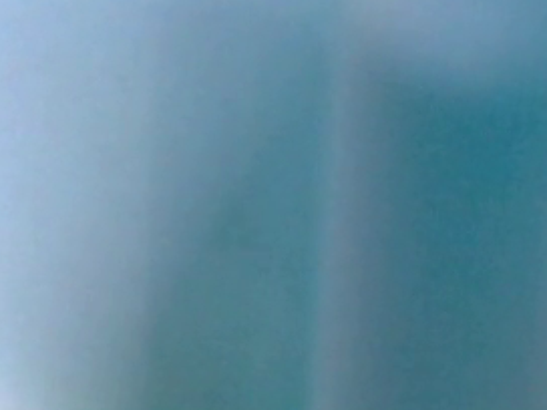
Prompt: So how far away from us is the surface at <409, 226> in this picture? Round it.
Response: The surface at <409, 226> lies at roughly 0.08 m from the camera.

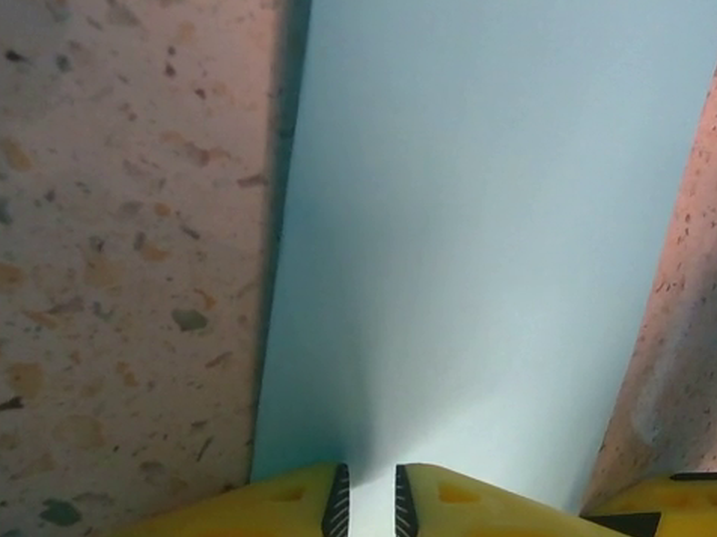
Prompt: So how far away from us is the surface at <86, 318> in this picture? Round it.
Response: The surface at <86, 318> lies at roughly 0.06 m from the camera.

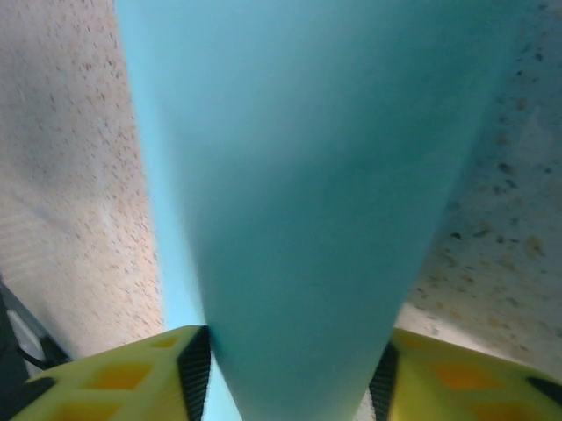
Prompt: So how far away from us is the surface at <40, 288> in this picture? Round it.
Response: The surface at <40, 288> lies at roughly 0.41 m from the camera.

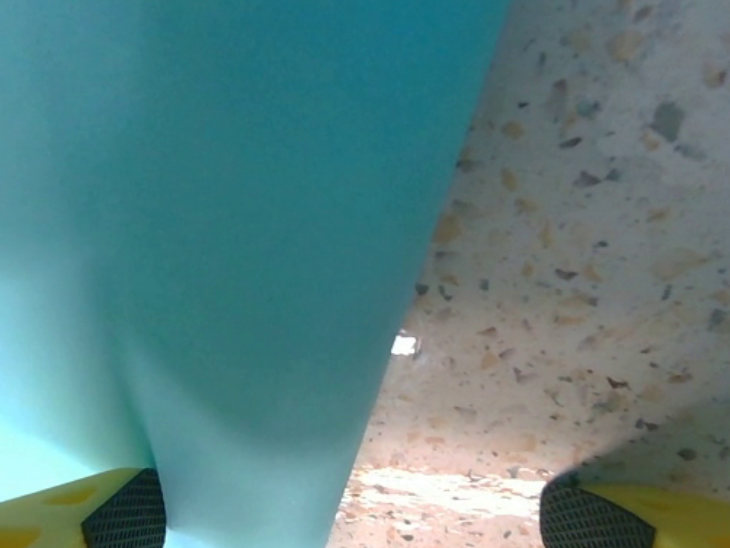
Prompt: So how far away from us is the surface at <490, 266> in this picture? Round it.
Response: The surface at <490, 266> lies at roughly 0.07 m from the camera.

